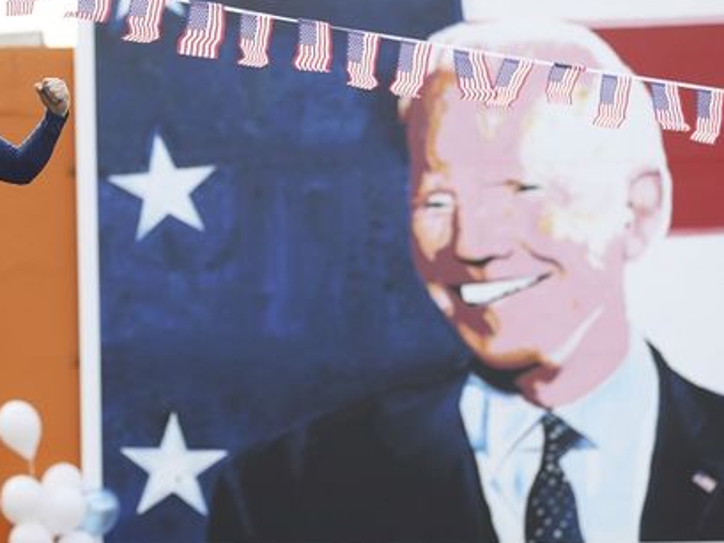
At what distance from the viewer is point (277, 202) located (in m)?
33.1

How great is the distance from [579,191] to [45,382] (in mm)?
4043

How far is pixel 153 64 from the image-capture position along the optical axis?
33028mm

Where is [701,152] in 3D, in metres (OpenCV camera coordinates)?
(2.44, -0.85, 33.18)

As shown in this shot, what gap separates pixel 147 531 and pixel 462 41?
13.6 ft

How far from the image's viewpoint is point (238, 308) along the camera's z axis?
33.0 metres

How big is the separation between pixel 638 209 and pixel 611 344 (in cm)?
100

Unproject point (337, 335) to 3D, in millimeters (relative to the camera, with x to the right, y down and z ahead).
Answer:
(-177, 456, 32998)

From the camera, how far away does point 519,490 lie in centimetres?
3260

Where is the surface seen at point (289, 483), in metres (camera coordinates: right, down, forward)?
(-0.51, 1.51, 32.70)

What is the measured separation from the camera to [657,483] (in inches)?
1289

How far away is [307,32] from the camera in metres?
17.9

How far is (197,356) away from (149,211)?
3.57 feet

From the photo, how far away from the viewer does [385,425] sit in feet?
108

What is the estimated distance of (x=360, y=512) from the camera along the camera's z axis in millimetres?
32676

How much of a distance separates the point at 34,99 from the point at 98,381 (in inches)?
80.4

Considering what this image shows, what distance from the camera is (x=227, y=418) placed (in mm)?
32730

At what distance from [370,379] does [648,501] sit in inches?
84.8
